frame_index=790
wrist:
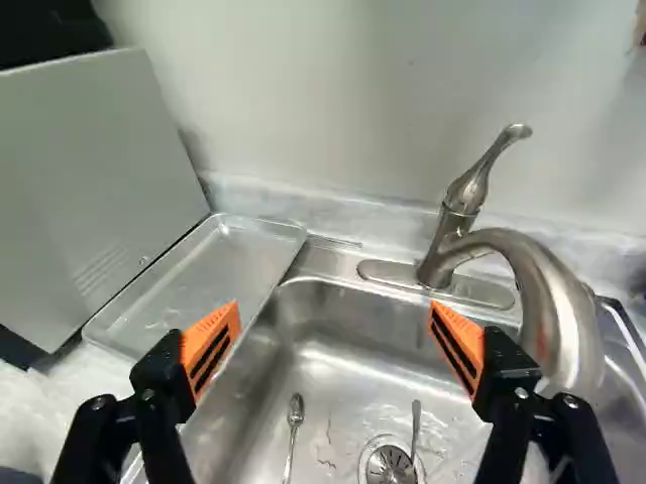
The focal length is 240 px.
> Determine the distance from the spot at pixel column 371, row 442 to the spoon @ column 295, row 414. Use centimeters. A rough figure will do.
15 cm
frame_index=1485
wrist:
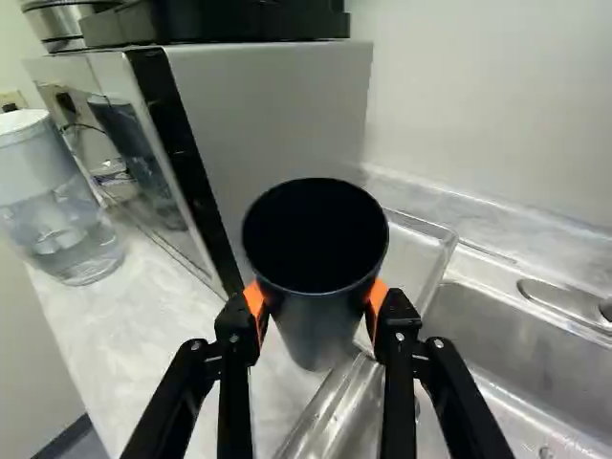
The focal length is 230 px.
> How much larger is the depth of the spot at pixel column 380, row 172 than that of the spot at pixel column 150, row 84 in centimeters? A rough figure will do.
36 cm
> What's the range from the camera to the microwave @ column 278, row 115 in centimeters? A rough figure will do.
27 cm
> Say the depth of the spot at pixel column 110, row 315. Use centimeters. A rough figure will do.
36 cm
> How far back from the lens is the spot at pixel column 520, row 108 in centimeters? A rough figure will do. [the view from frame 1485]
35 cm
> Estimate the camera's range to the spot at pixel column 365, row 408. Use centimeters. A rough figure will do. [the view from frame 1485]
27 cm
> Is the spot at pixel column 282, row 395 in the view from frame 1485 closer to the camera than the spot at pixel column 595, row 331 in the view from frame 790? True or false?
false
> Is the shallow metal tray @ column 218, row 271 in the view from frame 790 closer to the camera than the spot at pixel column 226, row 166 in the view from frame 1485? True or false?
false
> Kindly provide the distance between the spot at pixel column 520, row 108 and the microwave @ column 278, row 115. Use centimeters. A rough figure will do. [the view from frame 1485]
38 cm
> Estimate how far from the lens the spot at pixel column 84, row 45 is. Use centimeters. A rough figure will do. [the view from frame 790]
29 cm
